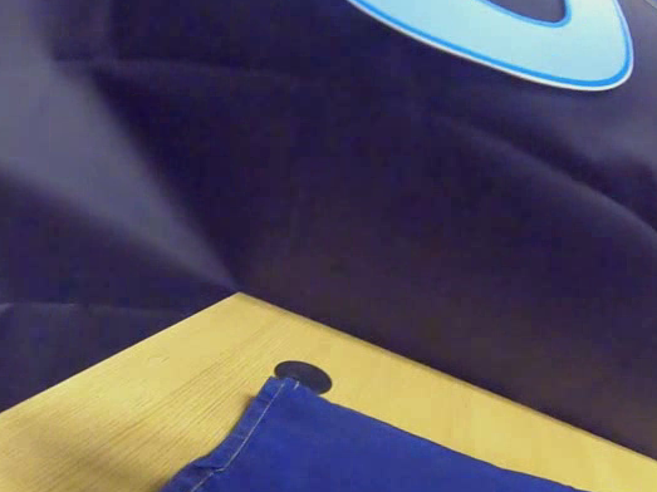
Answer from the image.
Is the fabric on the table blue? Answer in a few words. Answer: Yes, it is blue.
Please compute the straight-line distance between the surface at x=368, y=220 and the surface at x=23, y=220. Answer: 14.3 inches
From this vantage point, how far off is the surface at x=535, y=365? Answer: 15.4 inches
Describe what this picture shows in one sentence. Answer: A piece of blue fabric with a stitched hem lies on a light wooden tabletop near a round black disc, in front of a dark, creased backdrop with part of a light blue shape at the top.
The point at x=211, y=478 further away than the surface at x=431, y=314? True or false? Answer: False
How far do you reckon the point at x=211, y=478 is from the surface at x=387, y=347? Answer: 11.8 inches
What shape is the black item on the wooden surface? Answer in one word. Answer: Round
